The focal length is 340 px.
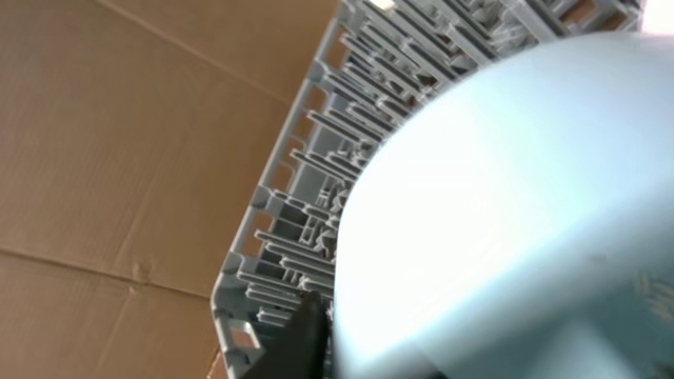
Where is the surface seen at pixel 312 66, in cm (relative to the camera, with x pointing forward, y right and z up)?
(46.6, -3.8, 16.8)

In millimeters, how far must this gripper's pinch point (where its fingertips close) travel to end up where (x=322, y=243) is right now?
323

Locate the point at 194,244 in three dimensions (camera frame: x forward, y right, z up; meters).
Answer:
(0.591, -0.252, -0.094)

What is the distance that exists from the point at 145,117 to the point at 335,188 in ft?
1.051

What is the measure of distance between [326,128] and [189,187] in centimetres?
26.9

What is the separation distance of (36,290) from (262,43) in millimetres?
516

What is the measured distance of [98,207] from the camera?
51.9 centimetres

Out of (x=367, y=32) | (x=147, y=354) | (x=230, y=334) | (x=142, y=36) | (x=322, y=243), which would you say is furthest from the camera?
(x=147, y=354)

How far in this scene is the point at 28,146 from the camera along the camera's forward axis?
0.470 metres

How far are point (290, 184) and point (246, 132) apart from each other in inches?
7.08

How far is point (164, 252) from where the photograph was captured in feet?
1.875

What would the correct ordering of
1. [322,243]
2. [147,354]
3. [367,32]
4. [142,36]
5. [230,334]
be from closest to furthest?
[230,334] → [322,243] → [367,32] → [142,36] → [147,354]

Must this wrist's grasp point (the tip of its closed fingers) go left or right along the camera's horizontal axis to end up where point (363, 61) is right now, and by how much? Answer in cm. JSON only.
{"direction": "right", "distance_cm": 3.5}

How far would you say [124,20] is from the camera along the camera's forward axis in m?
0.490

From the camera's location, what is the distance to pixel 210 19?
536 millimetres

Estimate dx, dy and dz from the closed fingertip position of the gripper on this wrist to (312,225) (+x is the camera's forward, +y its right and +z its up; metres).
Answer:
(0.377, -0.037, -0.015)

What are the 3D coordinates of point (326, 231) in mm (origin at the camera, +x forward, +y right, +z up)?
(424, -16, -50)

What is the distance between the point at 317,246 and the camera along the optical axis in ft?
1.424

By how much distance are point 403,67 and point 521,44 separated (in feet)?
0.573

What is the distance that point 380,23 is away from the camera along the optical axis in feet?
1.537

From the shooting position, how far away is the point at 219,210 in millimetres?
599

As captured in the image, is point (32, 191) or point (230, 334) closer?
point (230, 334)

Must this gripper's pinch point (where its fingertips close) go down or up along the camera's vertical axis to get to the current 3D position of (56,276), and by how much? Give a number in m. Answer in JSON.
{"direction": "down", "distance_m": 0.097}

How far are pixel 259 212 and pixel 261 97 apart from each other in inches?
9.28

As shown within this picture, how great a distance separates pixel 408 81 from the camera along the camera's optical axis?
0.394 metres

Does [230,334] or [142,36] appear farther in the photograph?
[142,36]

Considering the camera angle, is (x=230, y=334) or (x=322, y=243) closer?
(x=230, y=334)
